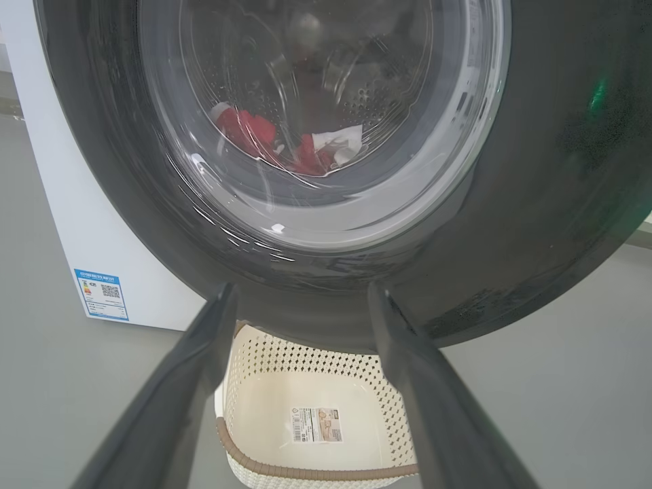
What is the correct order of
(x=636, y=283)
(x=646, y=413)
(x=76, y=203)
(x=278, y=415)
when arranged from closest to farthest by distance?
(x=76, y=203), (x=278, y=415), (x=646, y=413), (x=636, y=283)

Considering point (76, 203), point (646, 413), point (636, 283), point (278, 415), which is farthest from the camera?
point (636, 283)

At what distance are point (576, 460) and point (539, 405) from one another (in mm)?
96

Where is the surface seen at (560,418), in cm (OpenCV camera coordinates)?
(42.9, 31.9, 62.5)

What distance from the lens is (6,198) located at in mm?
728

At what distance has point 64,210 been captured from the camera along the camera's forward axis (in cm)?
39.6

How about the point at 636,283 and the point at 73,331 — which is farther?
the point at 636,283

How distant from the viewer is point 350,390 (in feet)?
1.861

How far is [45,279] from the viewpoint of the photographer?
599 mm

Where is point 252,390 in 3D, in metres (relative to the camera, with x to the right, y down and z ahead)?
(-0.119, 0.237, 0.531)

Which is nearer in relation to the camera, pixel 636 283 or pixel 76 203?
pixel 76 203

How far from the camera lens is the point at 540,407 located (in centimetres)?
63.5

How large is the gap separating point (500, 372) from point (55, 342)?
0.821 meters

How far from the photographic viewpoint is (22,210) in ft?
2.333

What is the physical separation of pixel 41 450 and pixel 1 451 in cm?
4.9

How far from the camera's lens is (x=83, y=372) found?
19.37 inches

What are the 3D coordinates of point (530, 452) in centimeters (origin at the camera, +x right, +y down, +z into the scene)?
(33.5, 34.2, 55.8)

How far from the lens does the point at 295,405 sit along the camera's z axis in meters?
0.528

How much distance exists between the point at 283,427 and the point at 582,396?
1.964 feet

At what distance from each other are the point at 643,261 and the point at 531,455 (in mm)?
979

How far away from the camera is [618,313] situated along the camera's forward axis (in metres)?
0.904

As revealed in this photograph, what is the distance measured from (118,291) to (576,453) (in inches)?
31.93

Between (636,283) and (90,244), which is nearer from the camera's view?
(90,244)
